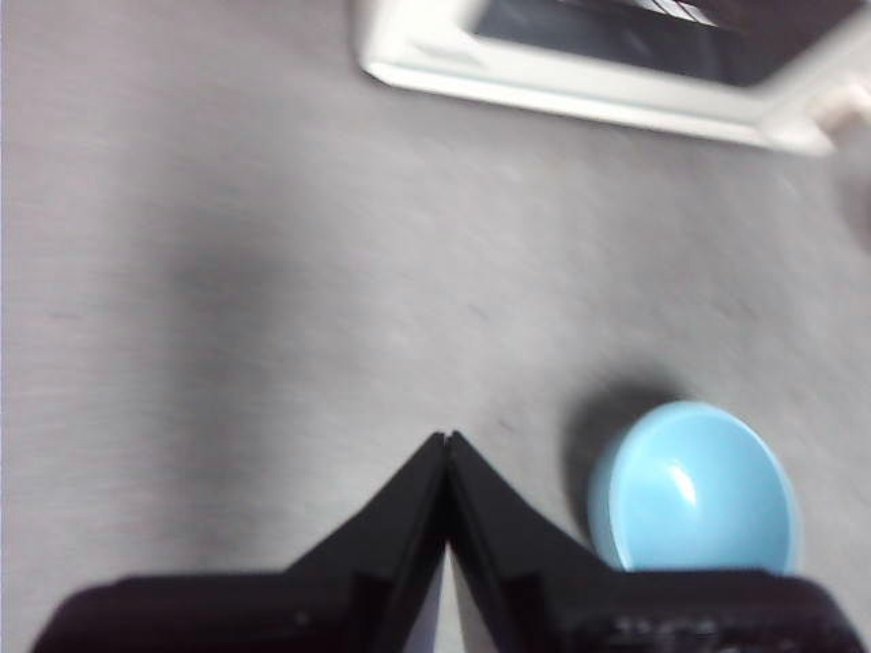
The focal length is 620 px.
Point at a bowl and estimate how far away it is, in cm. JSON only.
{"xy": [694, 494], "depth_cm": 38.9}
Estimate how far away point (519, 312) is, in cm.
38.6
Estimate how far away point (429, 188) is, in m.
0.387
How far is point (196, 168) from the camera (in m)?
0.339
